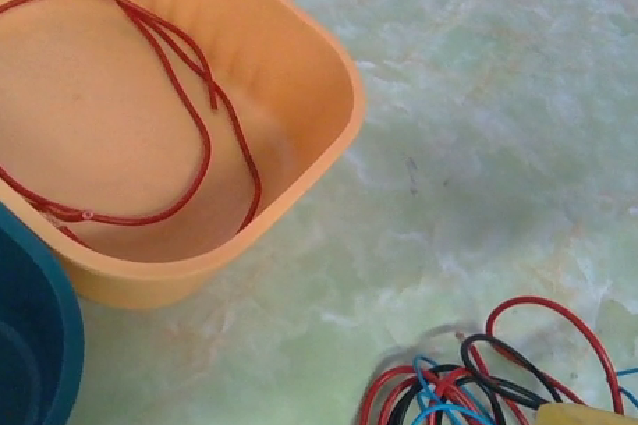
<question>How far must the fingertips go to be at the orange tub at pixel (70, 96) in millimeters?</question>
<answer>Around 224 millimeters</answer>
